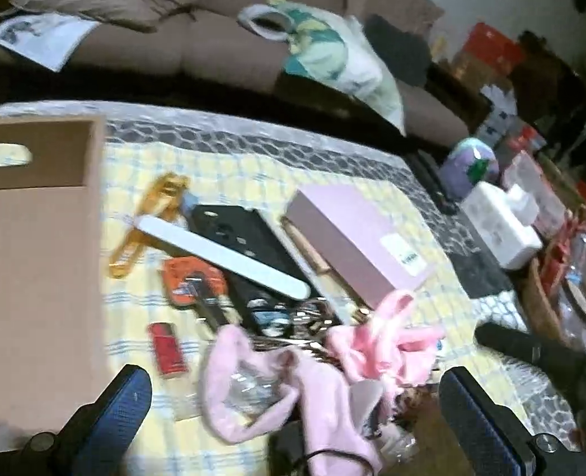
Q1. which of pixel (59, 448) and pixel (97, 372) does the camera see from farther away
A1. pixel (97, 372)

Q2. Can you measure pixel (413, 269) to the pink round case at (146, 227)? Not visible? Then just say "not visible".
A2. not visible

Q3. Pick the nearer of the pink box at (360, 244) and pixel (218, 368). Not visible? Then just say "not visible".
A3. pixel (218, 368)

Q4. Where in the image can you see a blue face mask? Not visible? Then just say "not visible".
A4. not visible

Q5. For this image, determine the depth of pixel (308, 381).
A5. 0.232 meters

